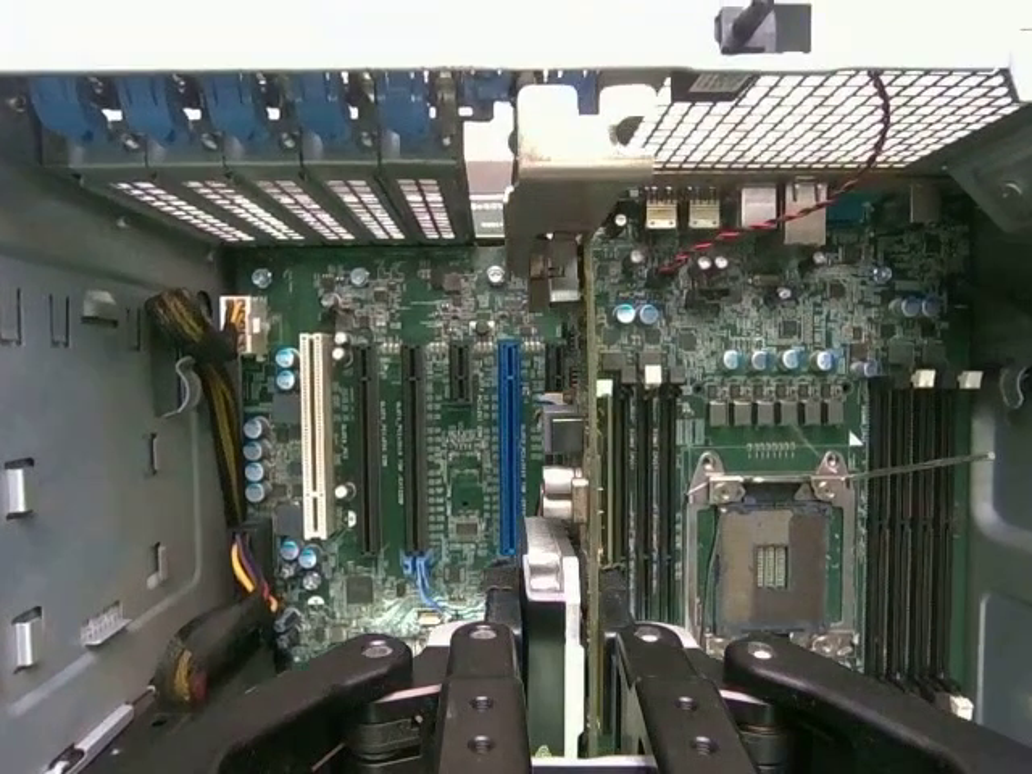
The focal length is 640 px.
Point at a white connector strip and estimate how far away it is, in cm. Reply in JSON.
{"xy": [315, 436], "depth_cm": 26.4}
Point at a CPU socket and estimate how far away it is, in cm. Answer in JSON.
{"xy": [773, 558], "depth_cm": 28.2}
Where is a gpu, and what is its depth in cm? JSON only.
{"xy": [558, 558], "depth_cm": 13.4}
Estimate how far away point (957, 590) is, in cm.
28.5
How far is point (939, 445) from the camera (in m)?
0.280
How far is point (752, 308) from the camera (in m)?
0.279
